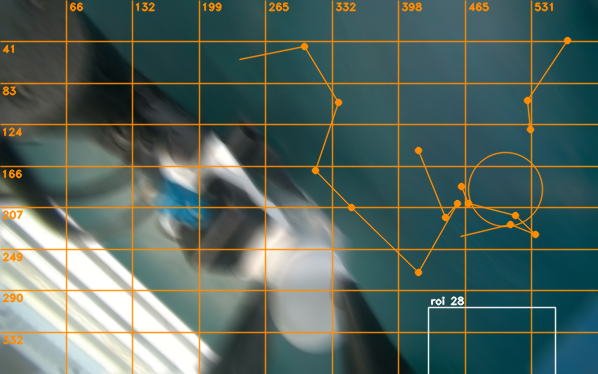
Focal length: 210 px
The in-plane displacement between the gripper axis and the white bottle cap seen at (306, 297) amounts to 0.3 cm right and 0.4 cm down.
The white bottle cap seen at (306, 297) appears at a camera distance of 9.8 cm.
